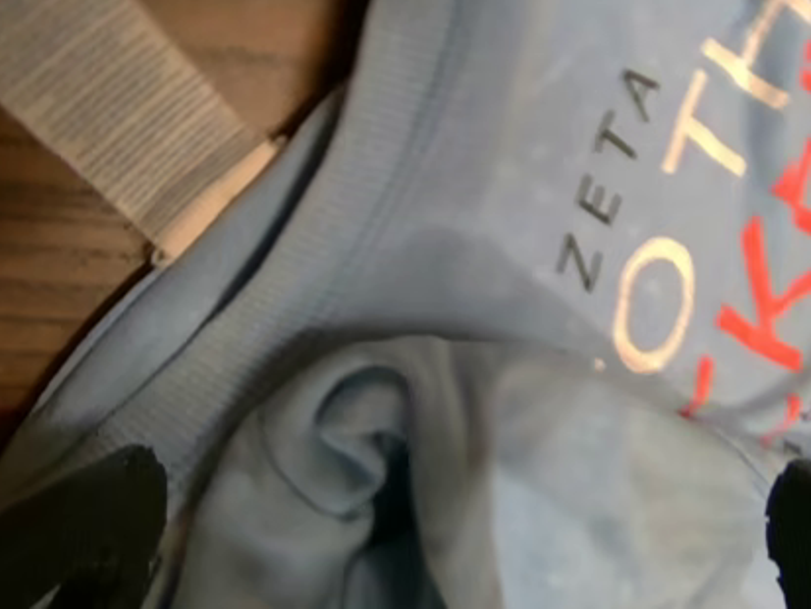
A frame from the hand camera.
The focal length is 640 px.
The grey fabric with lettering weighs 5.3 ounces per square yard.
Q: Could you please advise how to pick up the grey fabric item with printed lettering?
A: Pinch a fold and lift gently.
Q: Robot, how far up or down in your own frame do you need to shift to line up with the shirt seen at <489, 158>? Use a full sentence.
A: The up/down move of the end effector in its own frame that lines it up with the shirt seen at <489, 158> is 2.8 centimeters up.
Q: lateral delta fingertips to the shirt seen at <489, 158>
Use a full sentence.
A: Compared with the fingertips, the shirt seen at <489, 158> sits off to the side by 0.5 centimeters to the right.
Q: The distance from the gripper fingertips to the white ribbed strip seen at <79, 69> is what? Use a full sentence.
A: The distance separating the white ribbed strip seen at <79, 69> from the fingertips is 9.0 centimeters.
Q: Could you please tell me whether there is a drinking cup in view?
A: No, there isn't.
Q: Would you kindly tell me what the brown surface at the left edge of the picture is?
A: A wooden surface.
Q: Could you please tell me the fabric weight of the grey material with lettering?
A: 5.3 ounces per square yard.
